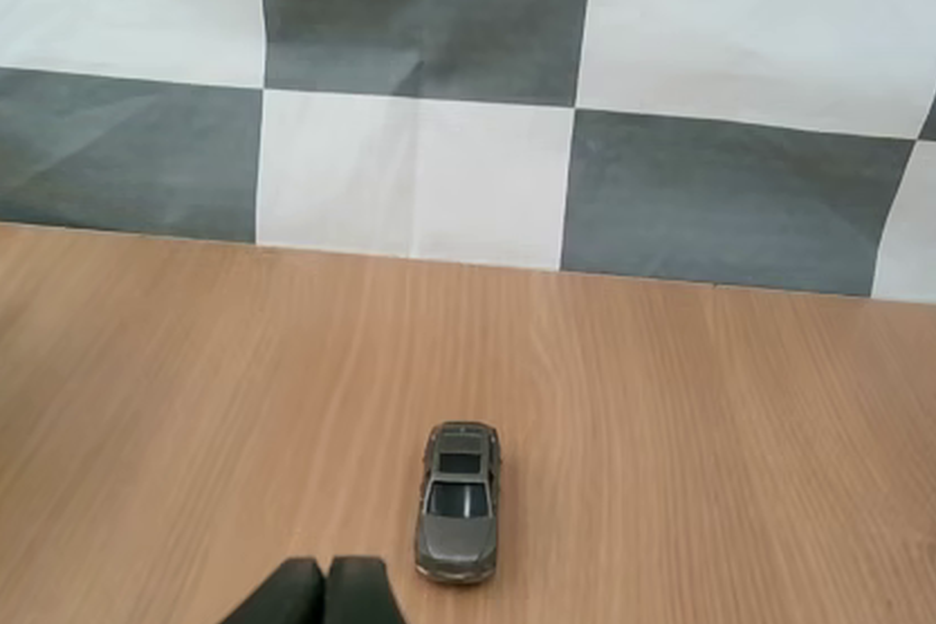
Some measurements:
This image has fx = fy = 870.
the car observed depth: 10.7 inches
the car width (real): 1.0 inches
